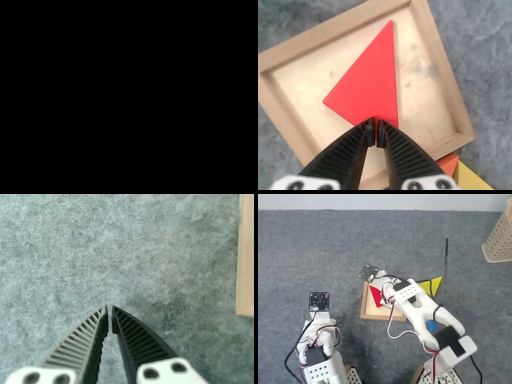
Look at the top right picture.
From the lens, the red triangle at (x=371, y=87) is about 122mm away.
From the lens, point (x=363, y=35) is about 117mm away.
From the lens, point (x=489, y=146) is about 152mm away.
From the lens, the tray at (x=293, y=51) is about 111mm away.
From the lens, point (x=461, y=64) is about 135mm away.
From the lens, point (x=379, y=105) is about 126mm away.
